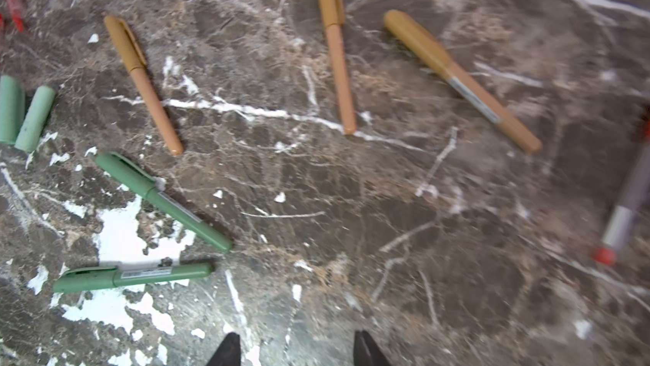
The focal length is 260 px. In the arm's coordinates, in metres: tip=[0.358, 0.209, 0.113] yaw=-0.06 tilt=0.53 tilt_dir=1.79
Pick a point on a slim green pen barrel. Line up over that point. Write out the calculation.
Slim green pen barrel: pixel (157, 198)
Where the gripper would land: (313, 254)
Offset right in the image ~ -0.126 m
Offset up in the image ~ 0.040 m
Image right, in the arm's axes = (cos(yaw), sin(yaw)) = (cos(-0.06), sin(-0.06)) = (0.998, -0.060)
Image up, in the arm's axes = (-sin(yaw), cos(yaw)) = (0.060, 0.998)
Move = offset right * image right + offset up * image up = -0.126 * (0.998, -0.060) + 0.040 * (0.060, 0.998) = (-0.123, 0.047) m
New position = tip + move = (0.358, 0.209) + (-0.123, 0.047) = (0.235, 0.256) m
Distance to move = sqrt((-0.123)**2 + 0.047**2) = 0.132 m
Already lined up (within 0.02 m)? 0.132 >= 0.02, so no
